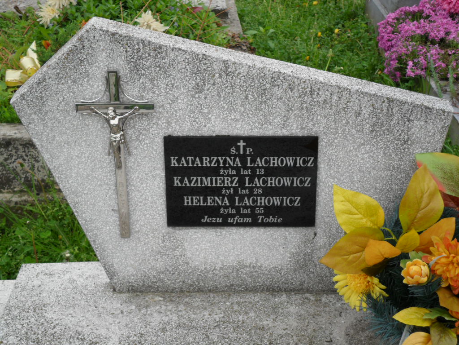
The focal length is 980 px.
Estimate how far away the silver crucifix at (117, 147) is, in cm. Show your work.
Edge pixels: (81, 99), (129, 236)
True span ≈ 28.2 cm
Span in pixels = √((129 - 81)² + (236 - 99)²) = 145 px
Distance from the camera = focal length × true span / span in pixels = 980 × 28.2 / 145 = 190.6 cm
